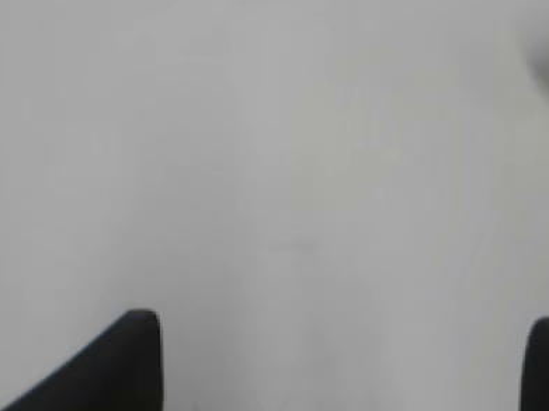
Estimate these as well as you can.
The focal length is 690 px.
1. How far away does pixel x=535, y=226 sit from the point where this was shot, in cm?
40.1 centimeters.
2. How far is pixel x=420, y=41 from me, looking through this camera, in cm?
50.6 centimeters.
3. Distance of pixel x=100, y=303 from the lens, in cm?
39.4 centimeters.
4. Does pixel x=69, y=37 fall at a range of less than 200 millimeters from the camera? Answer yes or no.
No.
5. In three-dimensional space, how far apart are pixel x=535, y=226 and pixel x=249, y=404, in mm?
194 millimeters.
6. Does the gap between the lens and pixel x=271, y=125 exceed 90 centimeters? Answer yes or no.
No.
